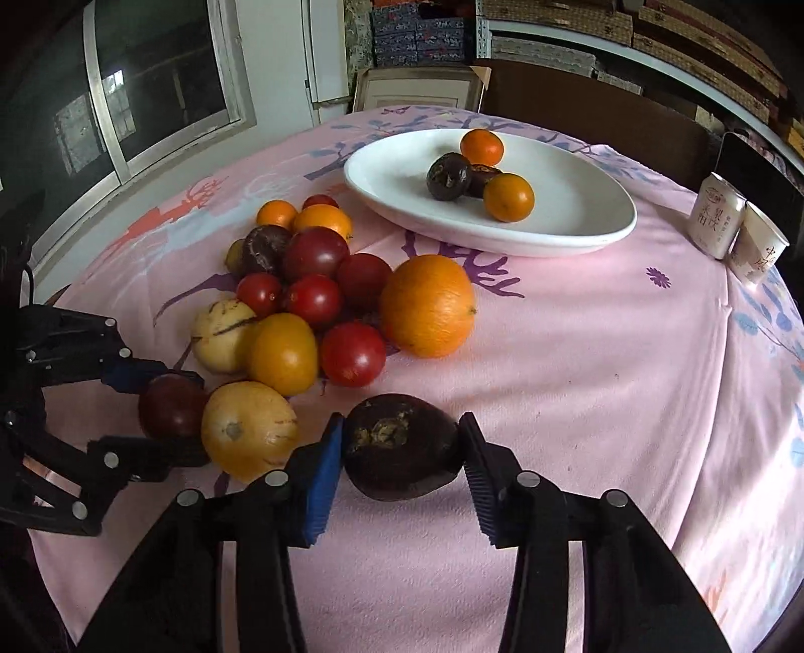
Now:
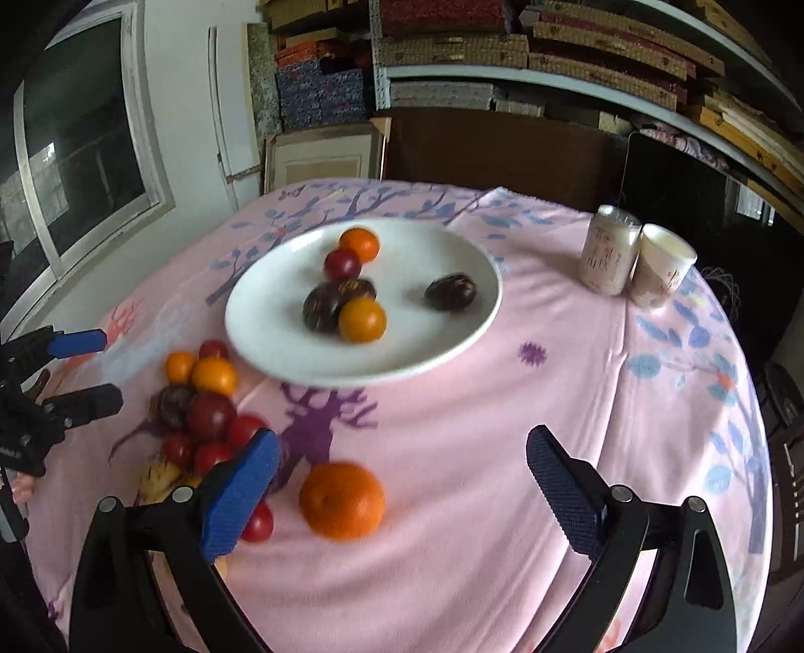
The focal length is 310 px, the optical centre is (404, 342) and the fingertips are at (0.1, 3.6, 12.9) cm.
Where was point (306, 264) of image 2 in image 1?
[430, 151]
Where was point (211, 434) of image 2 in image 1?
[314, 271]
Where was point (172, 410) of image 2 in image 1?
[263, 250]
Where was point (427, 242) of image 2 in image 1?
[554, 159]
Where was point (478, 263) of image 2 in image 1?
[607, 184]
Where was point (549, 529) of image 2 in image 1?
[690, 440]
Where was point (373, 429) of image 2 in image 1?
[519, 299]
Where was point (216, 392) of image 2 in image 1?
[327, 230]
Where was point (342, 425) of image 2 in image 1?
[483, 288]
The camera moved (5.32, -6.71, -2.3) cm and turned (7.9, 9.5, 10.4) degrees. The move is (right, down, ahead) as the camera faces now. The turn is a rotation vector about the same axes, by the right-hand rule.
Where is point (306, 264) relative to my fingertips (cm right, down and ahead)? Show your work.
Same point in image 1: (430, 151)
Lens distortion: too large to triangulate
Estimated depth: about 33.4 cm
Right of the camera: about -11.2 cm
Down from the camera: about -8.9 cm
Offset = (right, down, depth) - fingertips = (-11.2, -8.9, 33.4) - (0.1, 3.6, 12.9) = (-11.3, -12.5, 20.5) cm
Between the fingers? no
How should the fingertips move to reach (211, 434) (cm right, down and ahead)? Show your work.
Same point in image 1: (314, 271)
Lens distortion: too large to triangulate
Estimated depth: about 17.4 cm
Right of the camera: about -13.1 cm
Down from the camera: about 6.3 cm
Offset = (right, down, depth) - fingertips = (-13.1, 6.3, 17.4) - (0.1, 3.6, 12.9) = (-13.2, 2.7, 4.5) cm
Between the fingers? no
